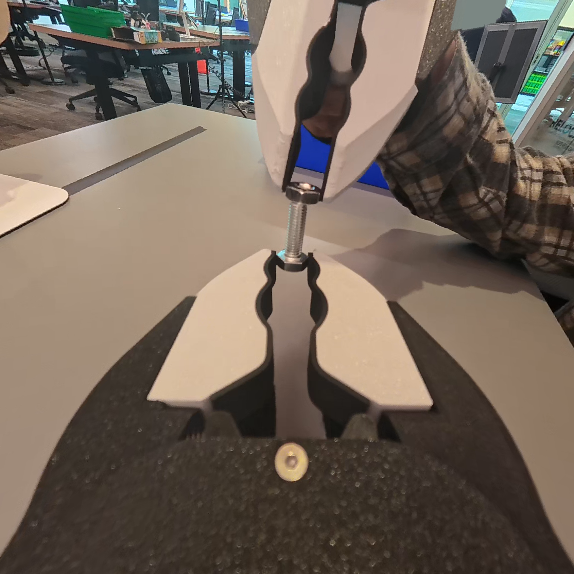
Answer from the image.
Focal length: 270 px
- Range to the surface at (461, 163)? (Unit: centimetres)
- around 23.6 centimetres
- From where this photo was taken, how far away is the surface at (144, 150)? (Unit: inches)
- around 18.6 inches
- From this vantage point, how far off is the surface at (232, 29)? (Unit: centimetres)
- around 329.2 centimetres
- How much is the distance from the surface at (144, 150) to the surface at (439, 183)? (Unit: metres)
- around 0.470 metres
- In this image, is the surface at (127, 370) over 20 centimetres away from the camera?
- nope
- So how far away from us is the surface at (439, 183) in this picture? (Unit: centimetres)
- around 24.6 centimetres
